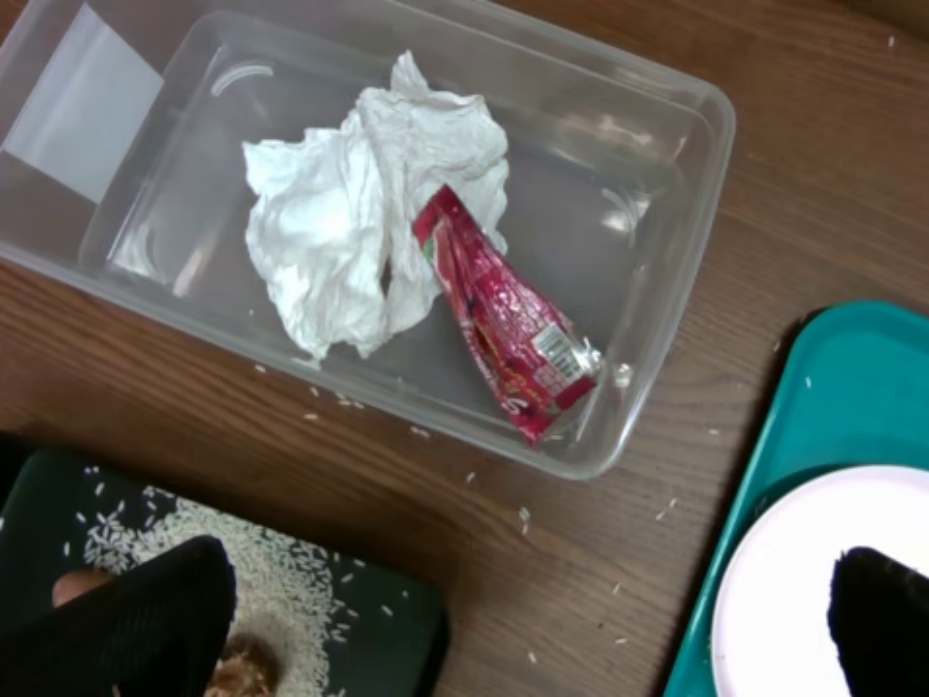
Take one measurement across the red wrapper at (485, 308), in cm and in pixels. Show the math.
True size ~ 12.9 cm
Edges: (412, 227), (571, 405)
Size in pixels = sqrt((571 - 412)**2 + (405 - 227)**2) = 239 px
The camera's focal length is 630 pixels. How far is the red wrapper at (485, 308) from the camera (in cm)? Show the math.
Distance from the camera = focal length * true size / size in pixels = 630 * 12.9 / 239 = 34.0 cm
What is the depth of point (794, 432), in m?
0.358
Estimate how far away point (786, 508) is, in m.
0.340
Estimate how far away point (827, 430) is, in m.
0.358
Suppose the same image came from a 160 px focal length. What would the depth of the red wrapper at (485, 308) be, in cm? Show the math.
Distance from the camera = focal length * true size / size in pixels = 160 * 12.9 / 239 = 8.6 cm
